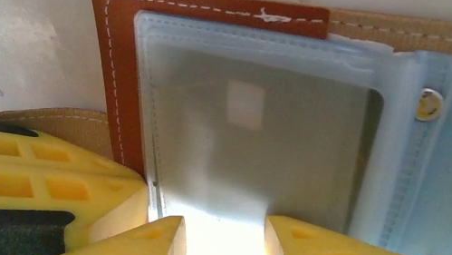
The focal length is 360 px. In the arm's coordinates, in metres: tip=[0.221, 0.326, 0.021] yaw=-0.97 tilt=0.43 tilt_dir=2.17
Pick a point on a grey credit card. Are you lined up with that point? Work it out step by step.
Grey credit card: at (252, 148)
Going straight down, the gripper lands at: (237, 215)
Gap right in the image ~ 0.004 m
Gap up in the image ~ 0.023 m
Image right, in the arm's axes = (cos(yaw), sin(yaw)) = (cos(-0.97), sin(-0.97)) = (0.565, -0.825)
Image up, in the arm's axes = (-sin(yaw), cos(yaw)) = (0.825, 0.565)
Move = gap right * image right + gap up * image up = 0.004 * (0.565, -0.825) + 0.023 * (0.825, 0.565) = (0.021, 0.010) m
Goal = tip + move = (0.221, 0.326) + (0.021, 0.010) = (0.242, 0.336) m
Distance to move = sqrt(0.021**2 + 0.010**2) = 0.023 m
Lined up (within 0.02 m)? 0.023 >= 0.02, so no
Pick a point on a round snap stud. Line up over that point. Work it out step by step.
Round snap stud: at (427, 104)
Going straight down, the gripper lands at: (237, 215)
Gap right in the image ~ 0.038 m
Gap up in the image ~ 0.041 m
Image right, in the arm's axes = (cos(yaw), sin(yaw)) = (cos(-0.97), sin(-0.97)) = (0.565, -0.825)
Image up, in the arm's axes = (-sin(yaw), cos(yaw)) = (0.825, 0.565)
Move = gap right * image right + gap up * image up = 0.038 * (0.565, -0.825) + 0.041 * (0.825, 0.565) = (0.055, -0.008) m
Goal = tip + move = (0.221, 0.326) + (0.055, -0.008) = (0.276, 0.318) m
Distance to move = sqrt(0.055**2 + (-0.008)**2) = 0.056 m
Lined up before moving (within 0.02 m)? 0.056 >= 0.02, so no
